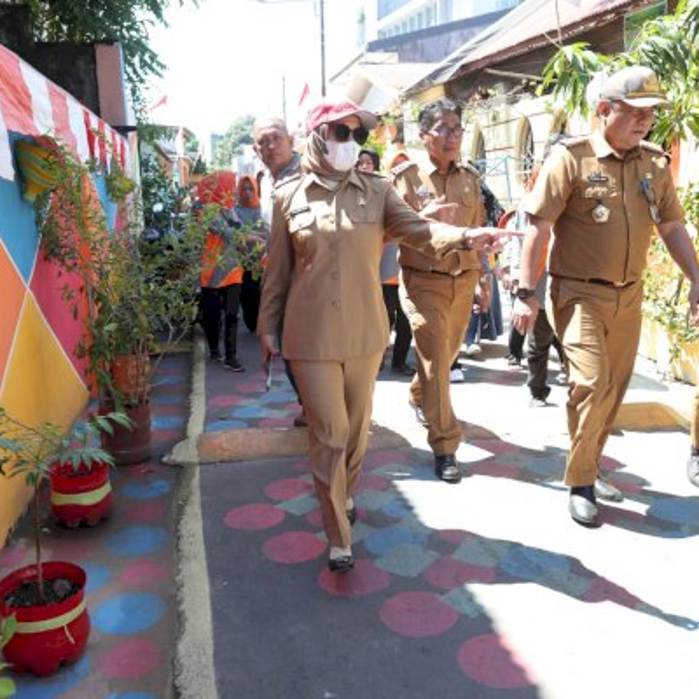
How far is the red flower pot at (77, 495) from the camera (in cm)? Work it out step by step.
Edges: (69, 464), (69, 528)
Physical size ≈ 31.0 cm
Apparent size = 528 − 464 = 64 px
Focal length ≈ 770 px
Distance from the camera = focal length × physical size / apparent size = 770 × 31.0 / 64 = 373.0 cm
